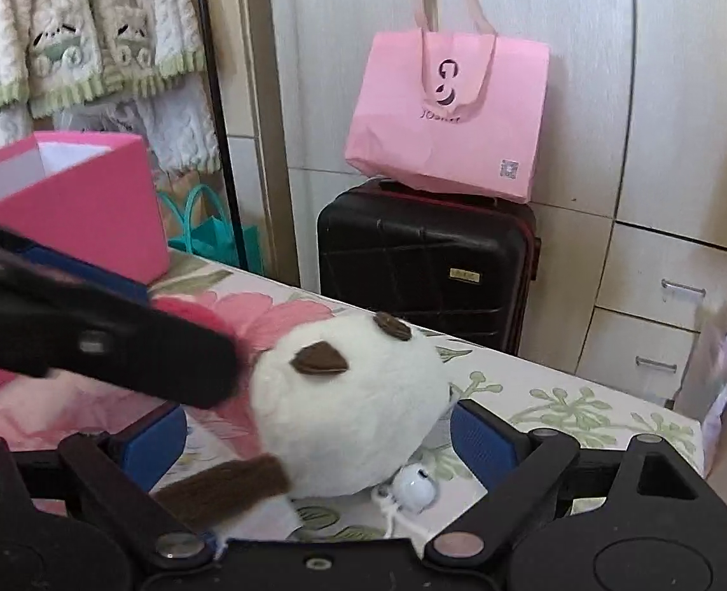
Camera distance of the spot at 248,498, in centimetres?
15.7 centimetres

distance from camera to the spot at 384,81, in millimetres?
746 millimetres

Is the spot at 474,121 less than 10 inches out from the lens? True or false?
false

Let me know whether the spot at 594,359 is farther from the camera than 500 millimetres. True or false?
true

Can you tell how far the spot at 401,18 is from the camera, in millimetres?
763 millimetres

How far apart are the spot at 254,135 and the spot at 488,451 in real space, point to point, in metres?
1.193 metres

